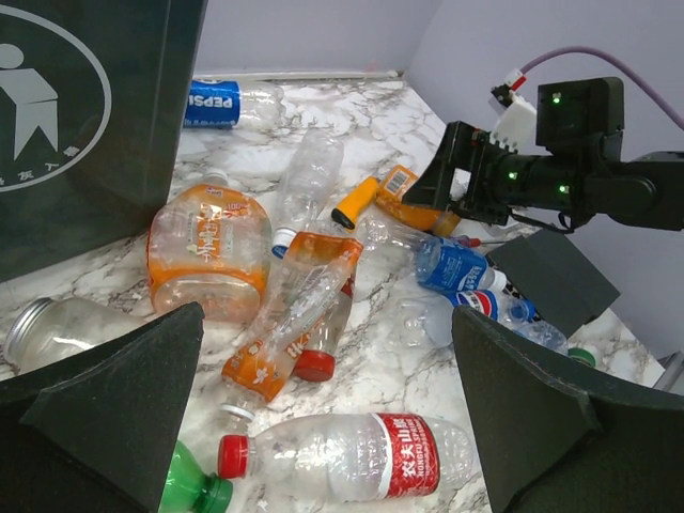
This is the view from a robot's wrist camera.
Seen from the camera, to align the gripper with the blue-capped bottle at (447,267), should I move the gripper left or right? right
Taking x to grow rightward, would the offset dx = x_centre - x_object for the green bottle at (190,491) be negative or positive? positive
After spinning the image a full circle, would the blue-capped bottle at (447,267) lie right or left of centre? right
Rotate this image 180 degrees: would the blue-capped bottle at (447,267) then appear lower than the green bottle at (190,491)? yes
